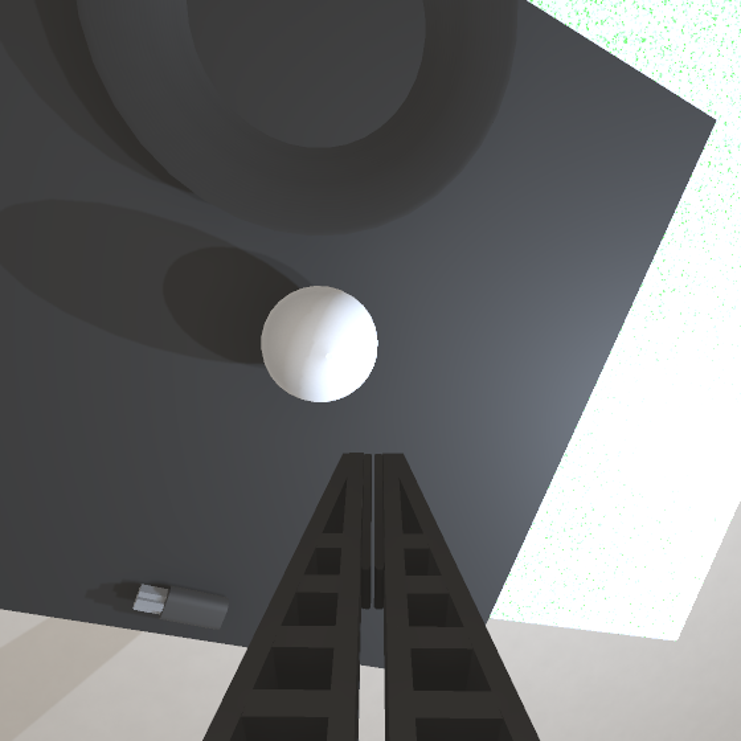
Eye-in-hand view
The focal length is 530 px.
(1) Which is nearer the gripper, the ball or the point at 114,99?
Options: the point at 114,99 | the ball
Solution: the ball
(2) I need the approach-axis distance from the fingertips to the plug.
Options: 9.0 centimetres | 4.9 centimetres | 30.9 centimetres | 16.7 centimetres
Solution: 9.0 centimetres
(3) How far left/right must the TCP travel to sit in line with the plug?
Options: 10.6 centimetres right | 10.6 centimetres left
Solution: 10.6 centimetres left
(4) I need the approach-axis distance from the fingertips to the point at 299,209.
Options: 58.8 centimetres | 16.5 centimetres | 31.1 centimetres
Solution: 16.5 centimetres
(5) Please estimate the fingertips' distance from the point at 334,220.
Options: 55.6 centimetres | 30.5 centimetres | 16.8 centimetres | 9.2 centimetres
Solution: 16.8 centimetres
